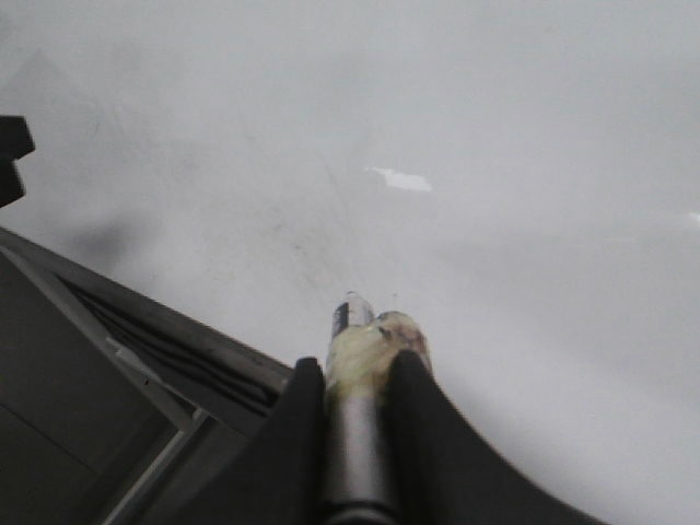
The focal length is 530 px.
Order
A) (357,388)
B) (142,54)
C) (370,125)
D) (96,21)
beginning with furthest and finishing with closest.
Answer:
(96,21) → (142,54) → (370,125) → (357,388)

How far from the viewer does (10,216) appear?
591mm

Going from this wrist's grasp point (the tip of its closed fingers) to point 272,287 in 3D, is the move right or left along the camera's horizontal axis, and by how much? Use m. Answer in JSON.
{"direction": "left", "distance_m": 0.054}

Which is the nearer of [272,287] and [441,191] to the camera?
[441,191]

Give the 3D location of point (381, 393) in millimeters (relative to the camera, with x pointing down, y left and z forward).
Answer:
(27, -5, 103)

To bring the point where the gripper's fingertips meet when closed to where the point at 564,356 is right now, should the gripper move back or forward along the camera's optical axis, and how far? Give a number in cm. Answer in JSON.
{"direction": "forward", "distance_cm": 12.4}

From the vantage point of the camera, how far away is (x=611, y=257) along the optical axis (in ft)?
0.74

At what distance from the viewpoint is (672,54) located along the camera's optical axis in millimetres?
206

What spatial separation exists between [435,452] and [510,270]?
0.19m

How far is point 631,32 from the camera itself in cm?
21.4

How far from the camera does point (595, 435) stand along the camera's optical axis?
9.28 inches

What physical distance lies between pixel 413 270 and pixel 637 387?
11.5 cm

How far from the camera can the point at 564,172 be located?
23.4 cm

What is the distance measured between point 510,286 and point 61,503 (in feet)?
4.32

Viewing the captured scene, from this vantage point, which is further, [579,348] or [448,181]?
[448,181]

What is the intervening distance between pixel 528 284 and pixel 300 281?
145 mm

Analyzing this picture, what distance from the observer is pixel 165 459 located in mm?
1311

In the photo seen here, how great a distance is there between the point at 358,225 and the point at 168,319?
20.2cm

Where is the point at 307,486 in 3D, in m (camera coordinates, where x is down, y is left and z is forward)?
(0.034, 0.007, 0.078)

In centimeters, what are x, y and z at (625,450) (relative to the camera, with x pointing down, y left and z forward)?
(8.4, -11.4, 22.8)

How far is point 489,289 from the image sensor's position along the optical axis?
10.23 inches

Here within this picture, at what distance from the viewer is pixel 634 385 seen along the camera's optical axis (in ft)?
0.74

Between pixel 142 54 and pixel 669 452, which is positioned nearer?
pixel 669 452

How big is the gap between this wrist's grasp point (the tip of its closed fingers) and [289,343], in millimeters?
236

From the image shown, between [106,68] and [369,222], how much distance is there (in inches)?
11.57

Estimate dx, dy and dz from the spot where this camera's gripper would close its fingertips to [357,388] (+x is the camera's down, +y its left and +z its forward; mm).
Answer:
(-5, 0, -15)

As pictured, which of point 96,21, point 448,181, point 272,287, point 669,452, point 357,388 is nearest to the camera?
point 357,388
